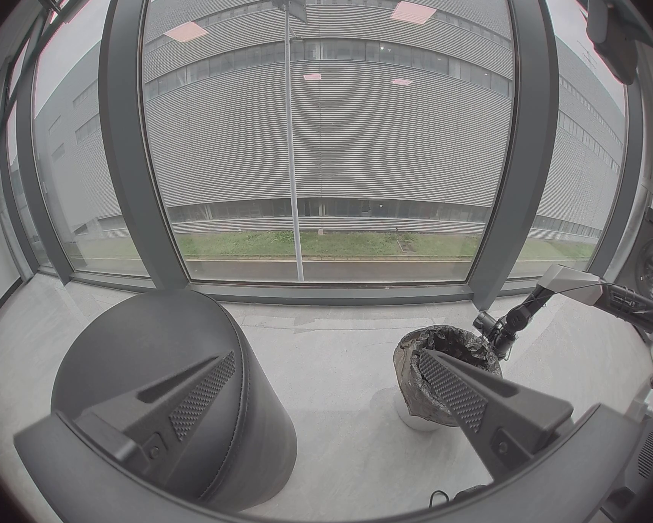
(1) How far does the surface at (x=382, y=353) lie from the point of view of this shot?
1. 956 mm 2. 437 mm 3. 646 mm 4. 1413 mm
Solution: 3
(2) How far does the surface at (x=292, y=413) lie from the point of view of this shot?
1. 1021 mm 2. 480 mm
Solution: 2
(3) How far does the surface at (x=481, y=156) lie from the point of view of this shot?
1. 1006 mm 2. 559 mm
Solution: 2
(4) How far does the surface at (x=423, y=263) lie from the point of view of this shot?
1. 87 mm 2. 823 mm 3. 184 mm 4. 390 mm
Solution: 2
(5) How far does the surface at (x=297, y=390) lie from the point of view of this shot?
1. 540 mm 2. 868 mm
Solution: 1
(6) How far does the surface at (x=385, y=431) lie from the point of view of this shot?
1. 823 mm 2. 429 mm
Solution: 2
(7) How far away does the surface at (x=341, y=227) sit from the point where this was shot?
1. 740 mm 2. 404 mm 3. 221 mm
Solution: 1
